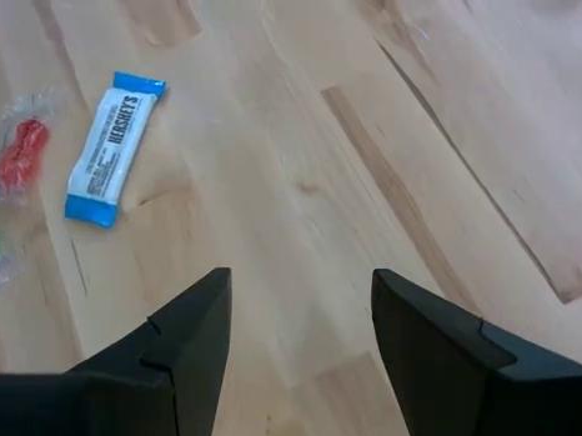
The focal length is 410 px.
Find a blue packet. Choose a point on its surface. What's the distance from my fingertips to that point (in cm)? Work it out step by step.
Where the fingertips would meet: at (312, 291), depth ≈ 10.9 cm
Blue packet: at (113, 148), depth ≈ 23.3 cm
Forward = object depth − fingertip depth = 23.3 − 10.9 = 12.4 cm
Right of the fingertips ≈ -10.2 cm
Down from the fingertips ≈ -6.1 cm
Straight-line distance = √(forward² + right² + down²) = √(12.4² + (-10.2)² + (-6.1)²) = 17.2 cm
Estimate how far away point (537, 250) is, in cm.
18.9
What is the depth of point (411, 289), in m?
0.093
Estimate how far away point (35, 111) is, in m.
0.263
